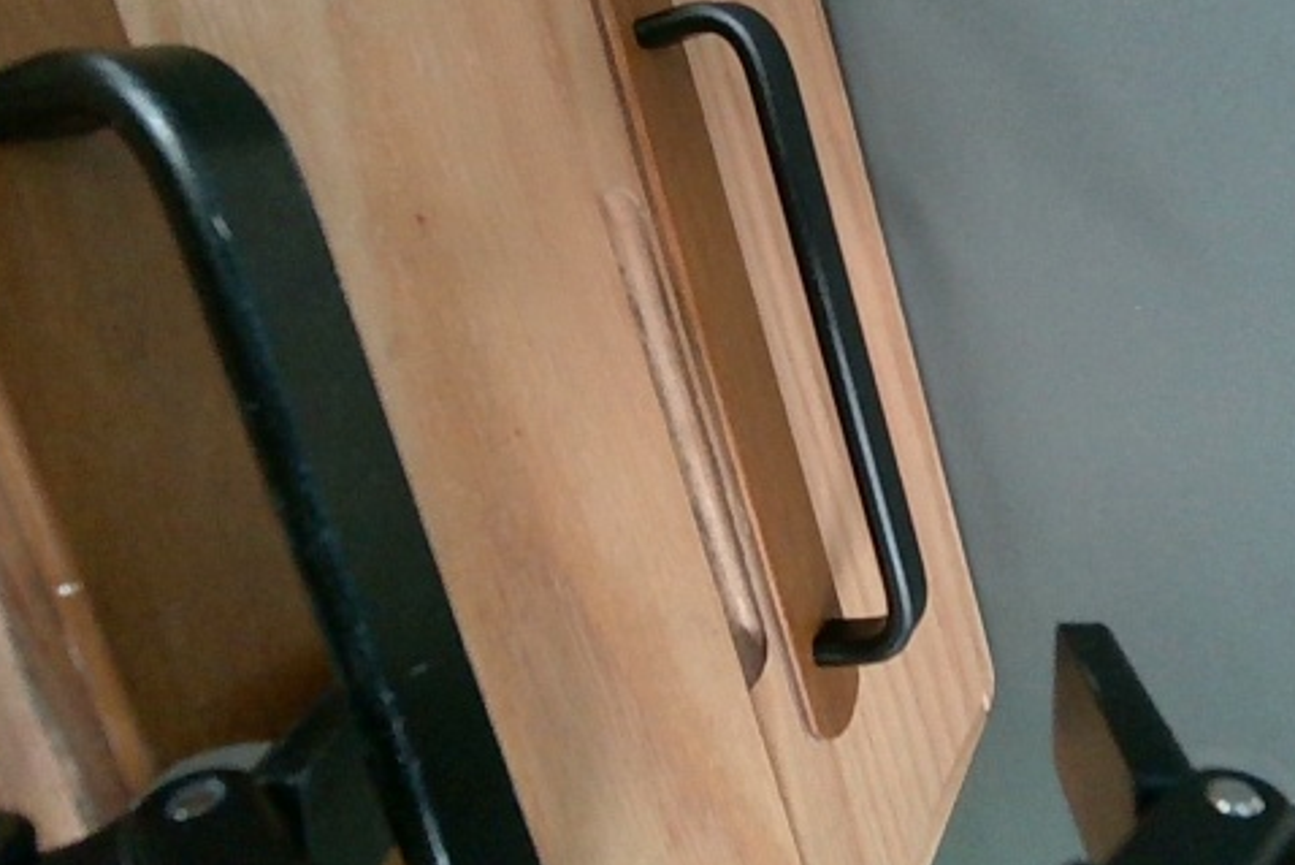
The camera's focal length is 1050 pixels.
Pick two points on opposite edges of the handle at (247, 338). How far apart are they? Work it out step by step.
Physical span ≈ 9.1 cm
Opposite edges: (82, 51), (521, 812)
Apparent span = √((521 - 82)² + (812 - 51)²) = 879 px
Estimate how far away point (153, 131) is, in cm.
9.3
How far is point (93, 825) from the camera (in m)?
0.104
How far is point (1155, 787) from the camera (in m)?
0.102
